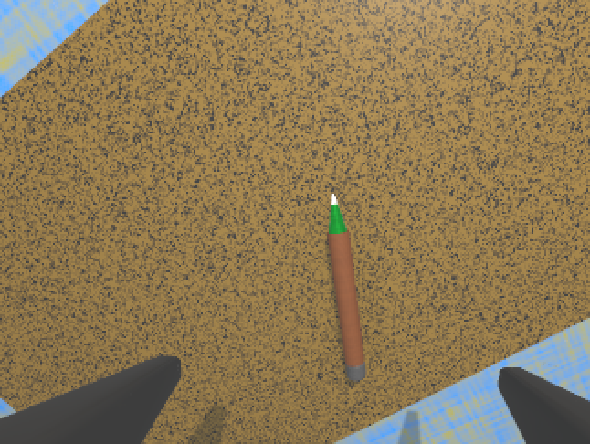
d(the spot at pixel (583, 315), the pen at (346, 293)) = 12.3 cm
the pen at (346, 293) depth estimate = 14.8 cm
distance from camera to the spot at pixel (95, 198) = 17.0 cm
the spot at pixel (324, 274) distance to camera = 15.9 cm
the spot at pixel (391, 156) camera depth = 14.4 cm
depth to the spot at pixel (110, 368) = 18.8 cm
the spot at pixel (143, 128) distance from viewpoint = 16.0 cm
